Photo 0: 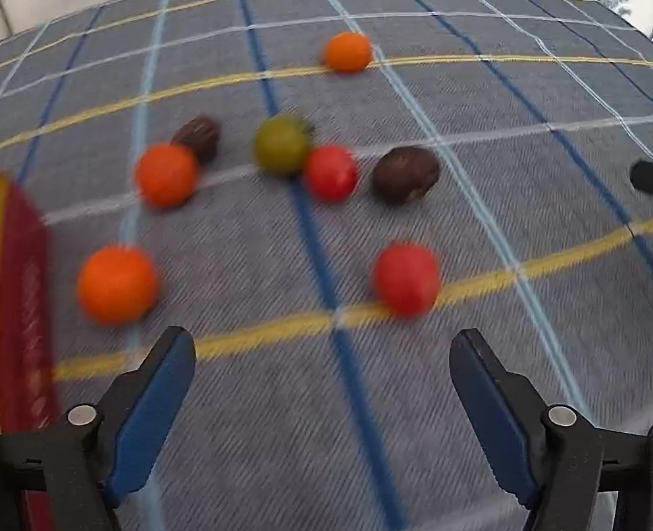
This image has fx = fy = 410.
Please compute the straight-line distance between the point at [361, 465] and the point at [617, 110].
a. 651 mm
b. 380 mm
b
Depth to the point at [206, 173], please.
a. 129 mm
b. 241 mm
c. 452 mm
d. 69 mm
b
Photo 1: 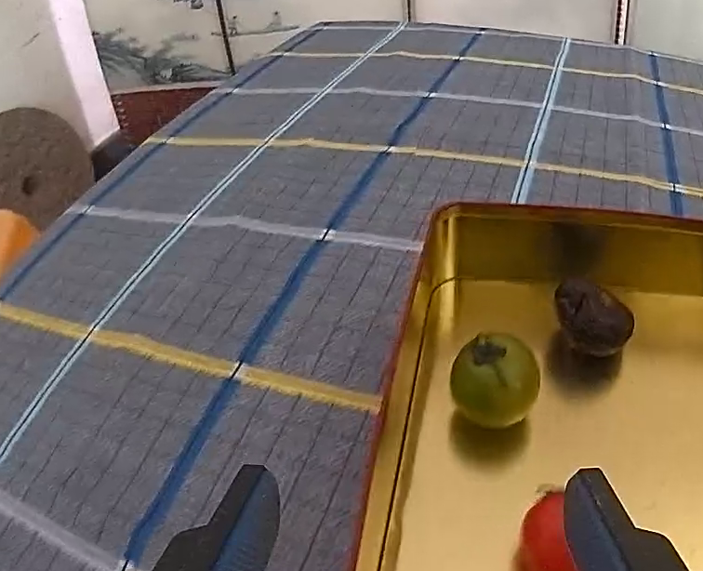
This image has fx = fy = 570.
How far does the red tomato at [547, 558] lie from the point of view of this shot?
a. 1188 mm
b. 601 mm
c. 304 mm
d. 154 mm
d
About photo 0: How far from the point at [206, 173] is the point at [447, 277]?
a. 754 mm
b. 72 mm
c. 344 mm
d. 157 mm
d
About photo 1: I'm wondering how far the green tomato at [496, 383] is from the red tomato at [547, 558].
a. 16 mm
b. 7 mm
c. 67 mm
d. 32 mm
c
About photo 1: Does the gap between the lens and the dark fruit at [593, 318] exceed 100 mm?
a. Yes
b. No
a
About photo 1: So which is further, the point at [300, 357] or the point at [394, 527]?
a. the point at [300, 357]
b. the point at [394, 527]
a
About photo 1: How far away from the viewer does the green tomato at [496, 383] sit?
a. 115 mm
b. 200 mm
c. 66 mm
b
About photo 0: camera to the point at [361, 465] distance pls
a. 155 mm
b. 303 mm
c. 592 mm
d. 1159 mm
a
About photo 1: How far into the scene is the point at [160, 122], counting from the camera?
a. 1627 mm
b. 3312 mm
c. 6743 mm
a
